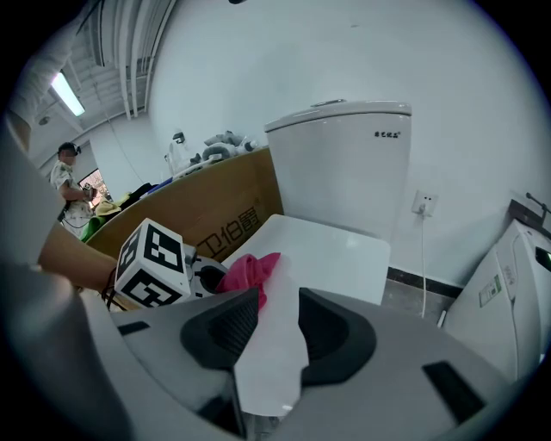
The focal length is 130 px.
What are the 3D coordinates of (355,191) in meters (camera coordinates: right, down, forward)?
(0.189, -0.074, 0.280)

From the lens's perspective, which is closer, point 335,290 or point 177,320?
point 177,320

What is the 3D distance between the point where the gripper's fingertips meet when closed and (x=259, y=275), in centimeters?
14.3

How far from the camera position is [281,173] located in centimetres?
39.8

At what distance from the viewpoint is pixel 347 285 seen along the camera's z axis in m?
0.22

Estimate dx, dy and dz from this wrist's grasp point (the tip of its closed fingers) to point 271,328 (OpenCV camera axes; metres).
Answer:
(-0.002, 0.140, 0.090)

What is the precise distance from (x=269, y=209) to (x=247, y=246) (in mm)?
258

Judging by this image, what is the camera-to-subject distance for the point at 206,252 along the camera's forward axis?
40.2 cm

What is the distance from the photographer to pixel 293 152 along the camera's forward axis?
328 millimetres

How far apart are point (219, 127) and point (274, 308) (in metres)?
1.08

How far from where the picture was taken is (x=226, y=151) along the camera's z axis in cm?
50.5

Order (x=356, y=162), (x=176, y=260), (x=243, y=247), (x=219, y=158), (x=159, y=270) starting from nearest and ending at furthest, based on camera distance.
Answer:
(x=159, y=270)
(x=176, y=260)
(x=356, y=162)
(x=243, y=247)
(x=219, y=158)

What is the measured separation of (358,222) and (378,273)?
14.6 centimetres

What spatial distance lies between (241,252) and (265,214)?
0.843 ft

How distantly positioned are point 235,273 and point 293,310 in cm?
12.7

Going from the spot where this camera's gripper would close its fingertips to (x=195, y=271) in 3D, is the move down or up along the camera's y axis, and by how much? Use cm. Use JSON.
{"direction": "down", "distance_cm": 2.7}

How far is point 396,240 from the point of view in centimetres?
26.6

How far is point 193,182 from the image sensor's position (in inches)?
12.98

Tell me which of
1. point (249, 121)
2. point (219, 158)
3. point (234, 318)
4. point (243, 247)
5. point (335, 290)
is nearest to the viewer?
point (234, 318)

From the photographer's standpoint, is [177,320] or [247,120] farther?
[247,120]

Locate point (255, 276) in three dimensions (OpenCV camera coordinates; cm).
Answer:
(-4.0, 10.3, 23.2)

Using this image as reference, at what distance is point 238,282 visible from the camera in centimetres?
20.0

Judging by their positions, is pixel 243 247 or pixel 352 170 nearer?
pixel 352 170

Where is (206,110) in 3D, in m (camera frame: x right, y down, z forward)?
(-0.539, -0.856, 0.740)

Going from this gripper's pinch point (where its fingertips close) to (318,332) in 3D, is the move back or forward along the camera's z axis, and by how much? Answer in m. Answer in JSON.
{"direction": "back", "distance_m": 0.032}

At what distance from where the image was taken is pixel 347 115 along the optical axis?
0.20 m

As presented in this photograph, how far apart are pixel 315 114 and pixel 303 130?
0.161 feet
